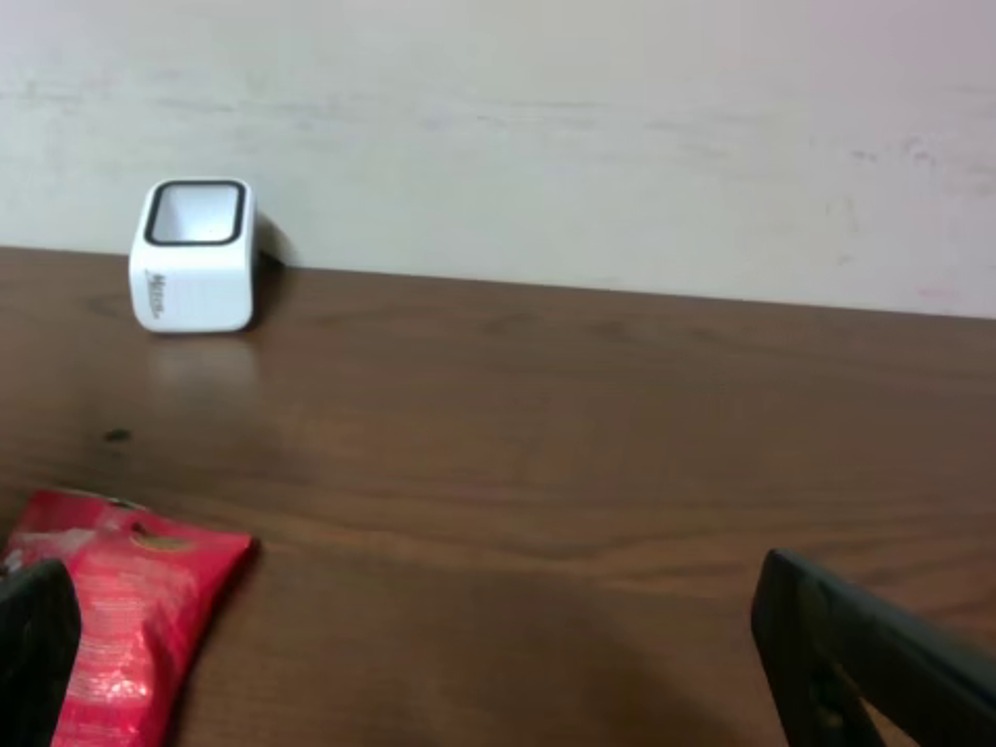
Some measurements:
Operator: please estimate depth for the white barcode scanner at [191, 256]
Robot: 0.479 m
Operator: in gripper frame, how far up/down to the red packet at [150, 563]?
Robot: down by 0.112 m
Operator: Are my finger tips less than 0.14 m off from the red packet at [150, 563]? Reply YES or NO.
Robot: NO
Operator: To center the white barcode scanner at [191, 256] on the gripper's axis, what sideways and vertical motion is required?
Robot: left by 0.154 m; down by 0.053 m
